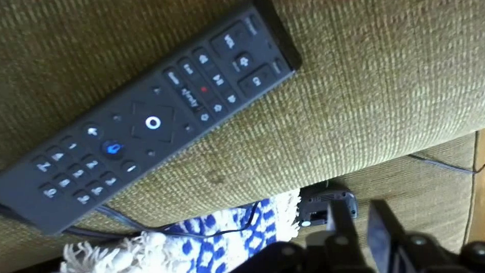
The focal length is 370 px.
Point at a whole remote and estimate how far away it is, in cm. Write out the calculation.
Pixel: (236, 60)
Edges: (16, 211), (283, 28)
Size in pixels = sqrt((283 - 16)^2 + (211 - 28)^2) = 324 px
Real size: about 17.8 cm
Distance from the camera = focal length * real size / size in pixels = 370 * 17.8 / 324 = 20.3 cm
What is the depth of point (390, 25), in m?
0.214
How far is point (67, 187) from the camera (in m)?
0.204
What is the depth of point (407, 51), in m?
0.224
